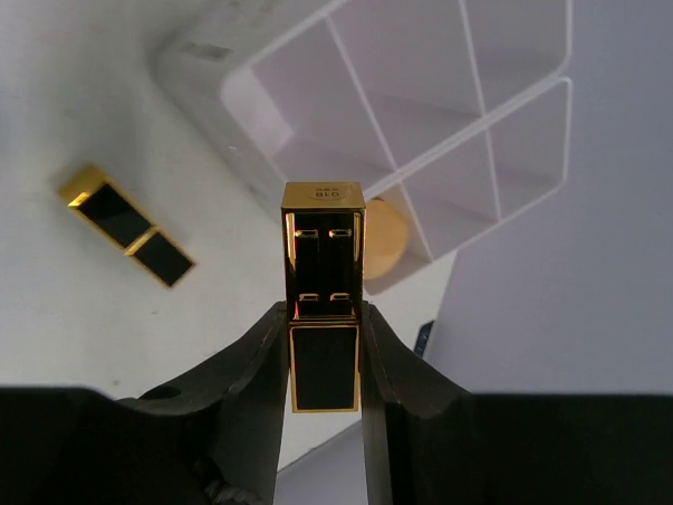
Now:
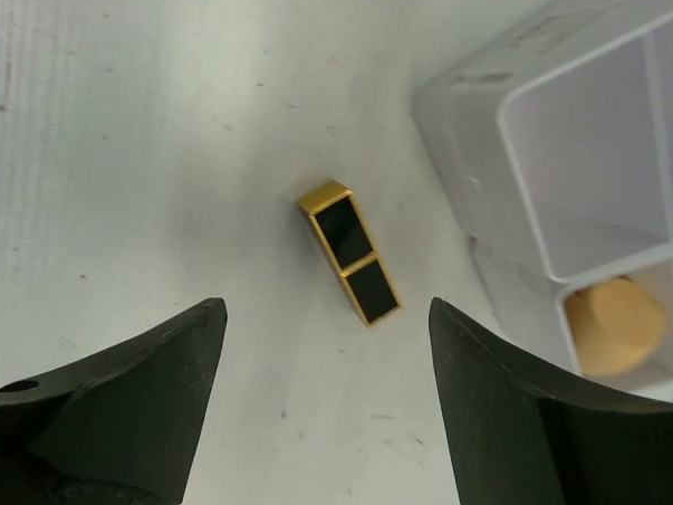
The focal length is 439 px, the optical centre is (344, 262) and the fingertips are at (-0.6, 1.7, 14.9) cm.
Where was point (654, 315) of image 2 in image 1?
[399, 225]
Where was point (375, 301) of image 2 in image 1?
[169, 266]
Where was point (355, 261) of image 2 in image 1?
[136, 239]
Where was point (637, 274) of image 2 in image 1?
[383, 196]
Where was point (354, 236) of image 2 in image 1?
[127, 216]
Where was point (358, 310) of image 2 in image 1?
[156, 277]
